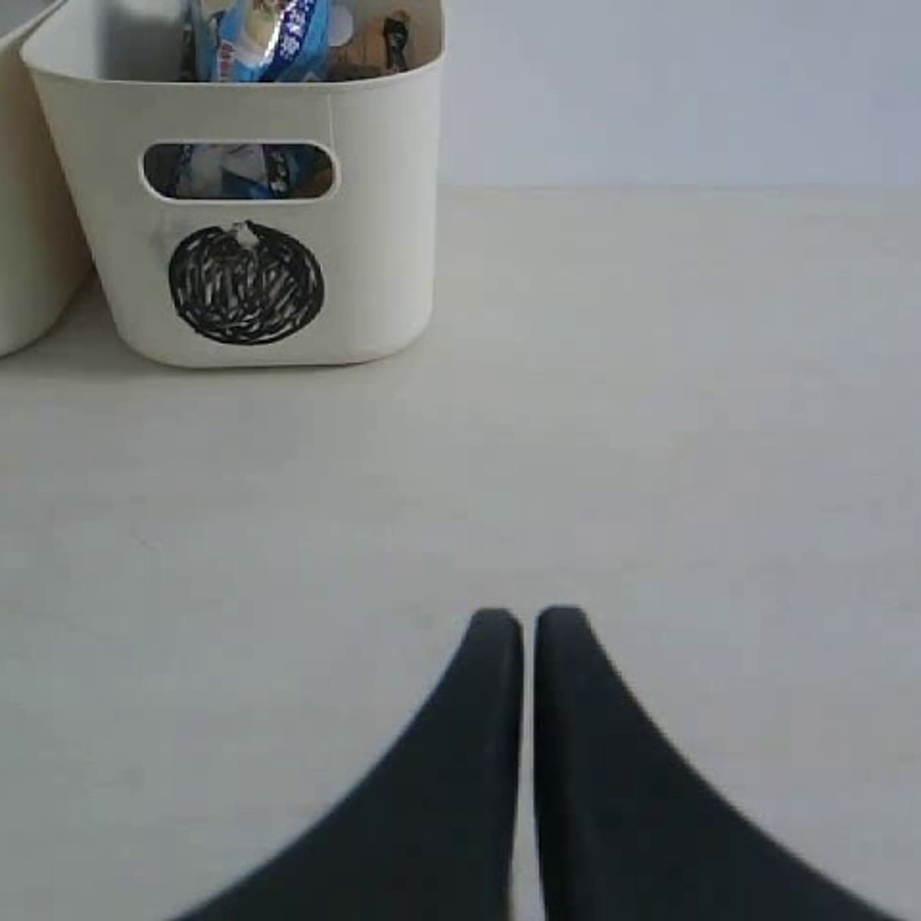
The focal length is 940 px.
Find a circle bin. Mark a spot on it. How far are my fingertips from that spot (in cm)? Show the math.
Where the fingertips would meet: at (537, 670), depth ≈ 12.0 cm
Circle bin: at (342, 258), depth ≈ 43.1 cm
Ahead = object depth - fingertip depth = 43.1 - 12.0 = 31.1 cm
Right of the fingertips ≈ -9.0 cm
Down from the fingertips ≈ -10.5 cm
Distance = √(ahead² + right² + down²) = √(31.1² + (-9.0)² + (-10.5)²) = 34.0 cm
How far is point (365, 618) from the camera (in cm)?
34.0
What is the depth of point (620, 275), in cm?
56.2
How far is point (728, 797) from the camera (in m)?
0.288
